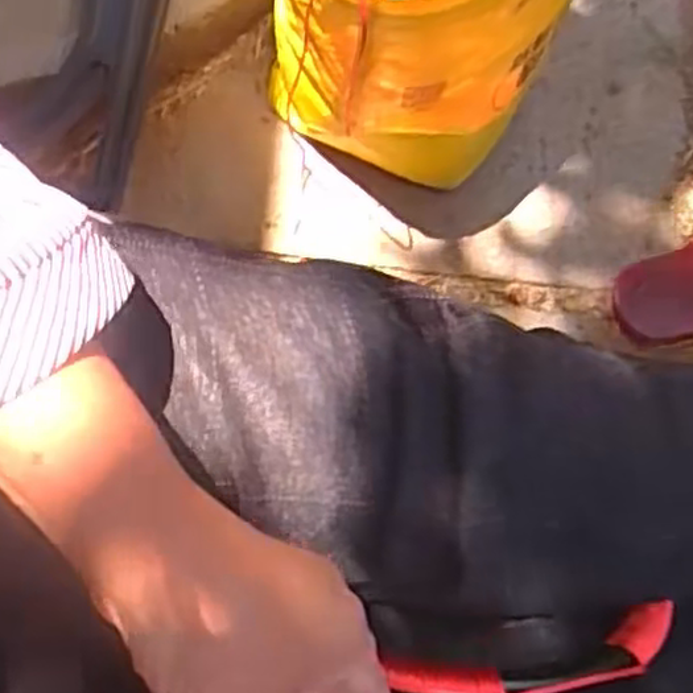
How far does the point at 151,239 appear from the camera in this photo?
369 millimetres

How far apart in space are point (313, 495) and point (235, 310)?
0.265ft

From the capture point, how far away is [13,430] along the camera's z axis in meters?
0.268

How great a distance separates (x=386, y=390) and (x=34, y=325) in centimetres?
15.5

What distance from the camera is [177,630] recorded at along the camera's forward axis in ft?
0.920

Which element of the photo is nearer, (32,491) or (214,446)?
(32,491)

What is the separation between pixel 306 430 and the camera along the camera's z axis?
0.365m

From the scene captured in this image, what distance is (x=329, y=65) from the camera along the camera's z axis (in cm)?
61.9

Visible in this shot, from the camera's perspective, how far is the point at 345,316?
0.383m

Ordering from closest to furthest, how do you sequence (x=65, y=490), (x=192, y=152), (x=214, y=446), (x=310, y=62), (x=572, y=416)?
1. (x=65, y=490)
2. (x=214, y=446)
3. (x=572, y=416)
4. (x=310, y=62)
5. (x=192, y=152)

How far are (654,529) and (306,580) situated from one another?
0.195 meters

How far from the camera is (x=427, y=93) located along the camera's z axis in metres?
0.615

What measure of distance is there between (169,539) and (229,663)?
0.041 m

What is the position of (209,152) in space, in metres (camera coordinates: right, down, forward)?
(-0.121, -0.170, 0.768)

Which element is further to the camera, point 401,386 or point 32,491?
point 401,386

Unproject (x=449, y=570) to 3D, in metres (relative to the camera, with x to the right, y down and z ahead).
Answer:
(0.041, 0.092, 0.393)

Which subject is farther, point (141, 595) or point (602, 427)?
point (602, 427)

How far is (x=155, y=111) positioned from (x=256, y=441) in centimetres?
48.1

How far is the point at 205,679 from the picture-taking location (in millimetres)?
281

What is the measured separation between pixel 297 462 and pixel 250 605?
0.086m

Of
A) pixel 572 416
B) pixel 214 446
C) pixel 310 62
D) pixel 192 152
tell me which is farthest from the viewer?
pixel 192 152

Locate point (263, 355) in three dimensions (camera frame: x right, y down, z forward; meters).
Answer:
(-0.034, 0.003, 0.360)

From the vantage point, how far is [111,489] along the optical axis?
275mm
